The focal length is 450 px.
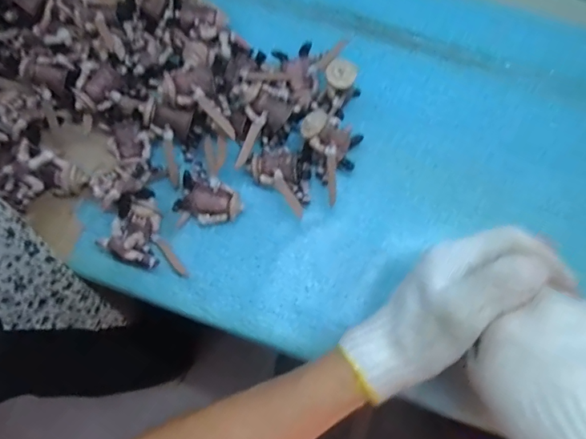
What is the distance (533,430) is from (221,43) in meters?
0.400

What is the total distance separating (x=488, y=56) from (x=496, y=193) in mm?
148

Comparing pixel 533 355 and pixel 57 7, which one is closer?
pixel 533 355

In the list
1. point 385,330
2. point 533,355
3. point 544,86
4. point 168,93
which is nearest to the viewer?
point 533,355

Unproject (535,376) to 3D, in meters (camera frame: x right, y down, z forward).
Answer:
(0.139, 0.090, 0.259)

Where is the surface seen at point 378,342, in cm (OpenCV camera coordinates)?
(5.9, 8.4, 30.9)

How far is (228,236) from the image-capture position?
42.4 cm

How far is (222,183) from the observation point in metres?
0.417

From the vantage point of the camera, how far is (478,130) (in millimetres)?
438

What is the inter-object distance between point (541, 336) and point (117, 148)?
1.246ft

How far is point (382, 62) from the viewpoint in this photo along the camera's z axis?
460 millimetres

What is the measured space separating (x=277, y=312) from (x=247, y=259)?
56 millimetres

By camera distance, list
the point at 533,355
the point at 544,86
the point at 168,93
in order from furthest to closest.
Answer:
the point at 544,86 → the point at 168,93 → the point at 533,355

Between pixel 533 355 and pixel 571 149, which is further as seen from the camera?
pixel 571 149

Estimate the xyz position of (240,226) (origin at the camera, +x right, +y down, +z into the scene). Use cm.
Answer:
(-4.9, 0.6, 42.6)

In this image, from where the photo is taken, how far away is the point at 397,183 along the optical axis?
1.407ft

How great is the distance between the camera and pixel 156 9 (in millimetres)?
470

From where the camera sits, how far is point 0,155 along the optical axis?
0.423m

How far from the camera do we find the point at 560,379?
253 mm

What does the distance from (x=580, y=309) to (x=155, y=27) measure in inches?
17.93

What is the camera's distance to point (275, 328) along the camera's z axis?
401 mm

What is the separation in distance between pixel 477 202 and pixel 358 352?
0.654 ft

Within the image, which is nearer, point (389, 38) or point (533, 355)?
point (533, 355)
